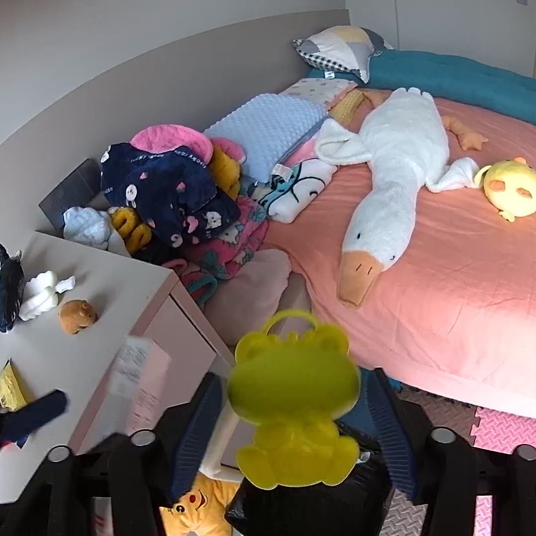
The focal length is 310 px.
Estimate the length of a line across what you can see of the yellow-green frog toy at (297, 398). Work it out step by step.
Real size ≈ 4.6 cm
Edge pixels: (229, 403), (359, 394)
Size in the image = √((359 − 229)² + (403 − 394)²) = 130 px
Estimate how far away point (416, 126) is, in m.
0.69
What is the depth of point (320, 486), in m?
0.75
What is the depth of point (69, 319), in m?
0.26
